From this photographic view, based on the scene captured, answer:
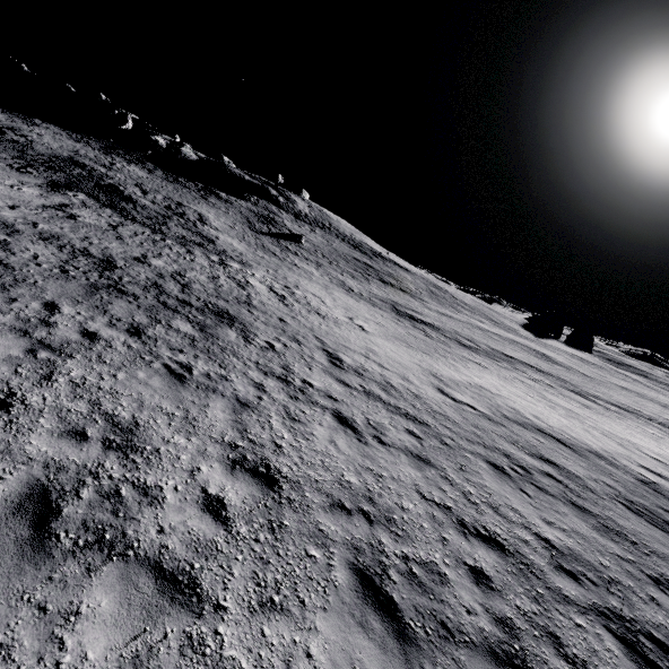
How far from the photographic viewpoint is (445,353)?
22356mm

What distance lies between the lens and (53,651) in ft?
9.72

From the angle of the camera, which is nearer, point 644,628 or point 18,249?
point 644,628

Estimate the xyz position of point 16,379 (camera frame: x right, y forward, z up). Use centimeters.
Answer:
(-527, 592, -74)

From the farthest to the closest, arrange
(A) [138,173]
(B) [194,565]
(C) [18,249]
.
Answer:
(A) [138,173], (C) [18,249], (B) [194,565]

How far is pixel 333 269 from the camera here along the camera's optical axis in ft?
130

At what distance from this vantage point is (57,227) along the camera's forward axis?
55.0 ft

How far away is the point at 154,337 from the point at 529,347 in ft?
146

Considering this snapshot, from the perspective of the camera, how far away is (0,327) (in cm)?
728

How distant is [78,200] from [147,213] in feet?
17.1

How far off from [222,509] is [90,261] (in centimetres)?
1306

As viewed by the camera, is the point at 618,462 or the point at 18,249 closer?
the point at 18,249

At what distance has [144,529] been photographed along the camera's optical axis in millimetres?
4242

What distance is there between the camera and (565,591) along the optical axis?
19.3 ft

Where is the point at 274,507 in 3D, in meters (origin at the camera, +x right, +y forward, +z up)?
(-0.89, 5.32, -2.54)

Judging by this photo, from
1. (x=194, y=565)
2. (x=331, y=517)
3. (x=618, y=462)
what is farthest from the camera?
(x=618, y=462)

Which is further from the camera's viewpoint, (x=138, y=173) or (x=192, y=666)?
(x=138, y=173)

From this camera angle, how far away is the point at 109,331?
348 inches

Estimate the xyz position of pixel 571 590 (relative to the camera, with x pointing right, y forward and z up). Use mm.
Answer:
(3840, 5968, -4151)

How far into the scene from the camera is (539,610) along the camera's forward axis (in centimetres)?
533

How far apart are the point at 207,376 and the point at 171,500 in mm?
3914

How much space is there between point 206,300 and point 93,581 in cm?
1193

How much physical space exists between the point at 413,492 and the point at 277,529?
3013 millimetres
